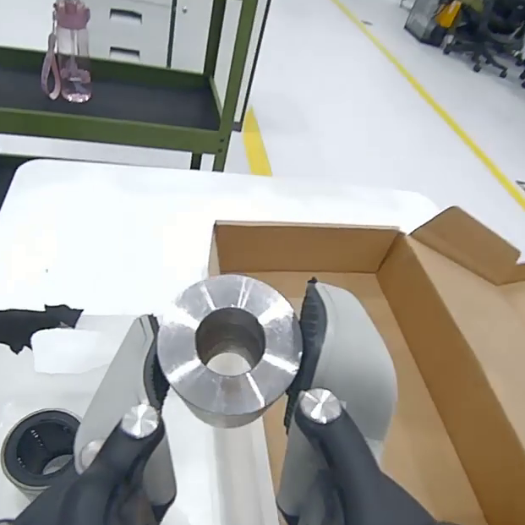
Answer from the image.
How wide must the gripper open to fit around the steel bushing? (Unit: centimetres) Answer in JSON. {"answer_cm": 4.0}
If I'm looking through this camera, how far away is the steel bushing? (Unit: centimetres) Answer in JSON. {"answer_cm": 10.7}
